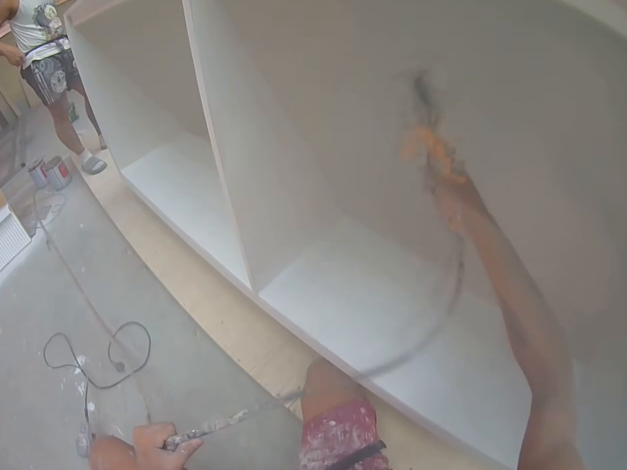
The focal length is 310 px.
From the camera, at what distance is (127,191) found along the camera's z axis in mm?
1360

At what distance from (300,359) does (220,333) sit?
0.27 meters

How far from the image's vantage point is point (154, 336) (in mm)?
944

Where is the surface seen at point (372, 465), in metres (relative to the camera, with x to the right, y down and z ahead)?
(0.127, 0.468, 0.487)

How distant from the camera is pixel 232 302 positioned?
943 mm

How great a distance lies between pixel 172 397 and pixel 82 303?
2.113 feet

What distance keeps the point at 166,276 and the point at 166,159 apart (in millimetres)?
429

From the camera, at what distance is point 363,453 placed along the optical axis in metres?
0.51

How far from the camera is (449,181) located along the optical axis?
417mm

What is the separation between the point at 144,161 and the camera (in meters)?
1.05

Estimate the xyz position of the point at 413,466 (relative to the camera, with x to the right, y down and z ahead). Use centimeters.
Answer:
(27.7, 61.2, 61.5)

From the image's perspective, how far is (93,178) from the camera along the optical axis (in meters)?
1.51

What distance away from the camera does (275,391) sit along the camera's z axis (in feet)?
2.58

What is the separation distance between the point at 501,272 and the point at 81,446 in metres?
1.14

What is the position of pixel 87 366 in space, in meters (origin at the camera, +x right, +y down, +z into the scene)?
(-0.858, 0.499, 0.852)

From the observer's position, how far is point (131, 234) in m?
1.19
